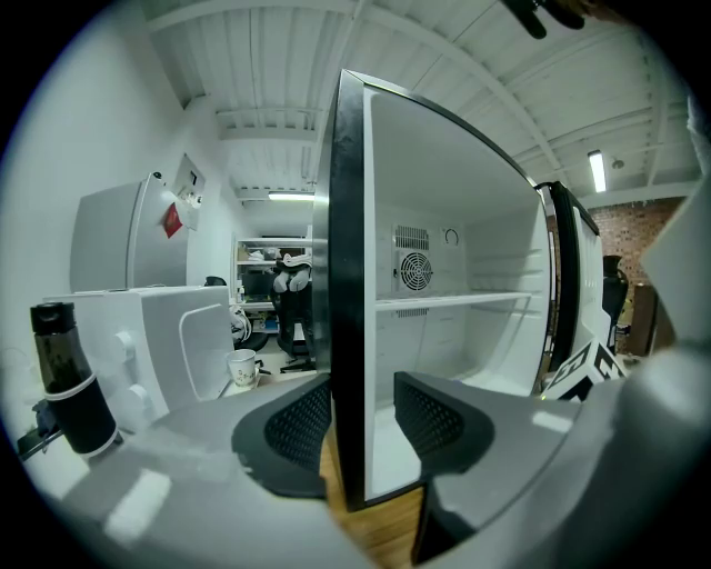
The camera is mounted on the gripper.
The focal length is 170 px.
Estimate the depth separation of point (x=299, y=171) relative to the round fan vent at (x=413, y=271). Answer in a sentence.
The depth of point (x=299, y=171) exceeds that of the round fan vent at (x=413, y=271) by 2.05 m.
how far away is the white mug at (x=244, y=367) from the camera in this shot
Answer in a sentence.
The white mug at (x=244, y=367) appears at a camera distance of 0.29 m.
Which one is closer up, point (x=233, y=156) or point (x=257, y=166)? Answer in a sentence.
Checking point (x=233, y=156) against point (x=257, y=166), the one with less depth is point (x=233, y=156).
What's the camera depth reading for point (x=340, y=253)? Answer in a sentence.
The z-distance from the camera to point (x=340, y=253) is 0.09 m.
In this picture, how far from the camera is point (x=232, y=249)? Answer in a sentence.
Looking through the camera, point (x=232, y=249) is about 2.54 m away.
